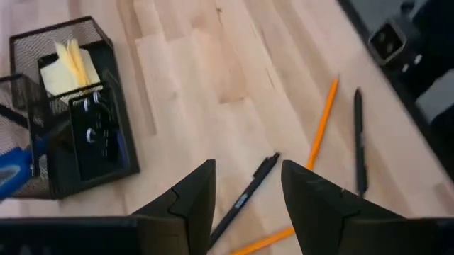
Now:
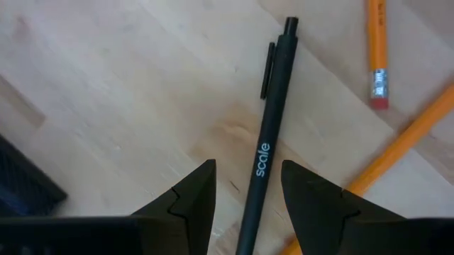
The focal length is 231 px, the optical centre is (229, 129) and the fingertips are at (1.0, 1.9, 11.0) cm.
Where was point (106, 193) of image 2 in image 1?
[161, 179]
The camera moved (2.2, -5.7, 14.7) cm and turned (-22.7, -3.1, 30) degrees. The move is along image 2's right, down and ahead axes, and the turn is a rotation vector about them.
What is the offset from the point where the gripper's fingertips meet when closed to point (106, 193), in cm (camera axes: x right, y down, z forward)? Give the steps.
In image 1: (161, 179)
Lens distortion: small
Corrected for the turn = (161, 179) rotated by (22.7, 3.1, -30) degrees = (185, 113)
Parallax in y = 113 - 193 = -80 px
Pixels from centre = 113 - 129 = -16 px
Depth = (focal length * move down - pixels from centre * move ahead) / parallax = (231 * (-5.7) - (-16) * 14.7) / (-80) = (-1316.7 - (-235.2)) / (-80) = -1081.5 / (-80) = 13.5 cm
Right of the camera = (x - centre x) * depth / focal length = (106 - 229) * 13.5 / 231 = -7.2 cm
Down from the camera = (y - centre y) * depth / focal length = (193 - 129) * 13.5 / 231 = 3.7 cm
Offset = (right, down, depth) - fingertips = (-7.2, 3.7, 13.5) - (1.0, 1.9, 11.0) = (-8.2, 1.8, 2.5) cm
If I closed now, would that point be between the fingertips? no
